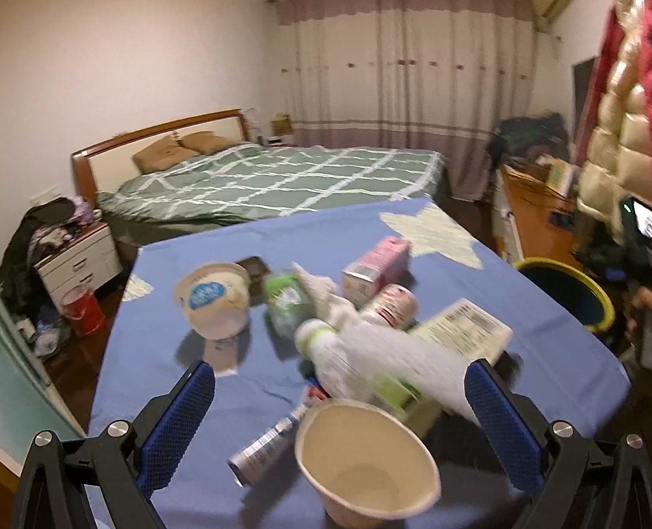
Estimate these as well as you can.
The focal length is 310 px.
How far does the camera sit from the surface at (344, 80)?
117.0in
Give the 3D distance separating the surface at (399, 307) and the surface at (512, 494).
8.4in
Find the distance between the surface at (149, 290) and the camera.
17.3in
Depth to the surface at (226, 123), please.
111.5in
Camera distance of the surface at (512, 494)?
6.0in
how far apart the surface at (453, 268) and the surface at (344, 80)
128.3in
From this vantage point, how far off is the surface at (399, 307)?
12.1in
Nearer to camera: the surface at (453, 268), or the surface at (460, 190)?
The surface at (453, 268)
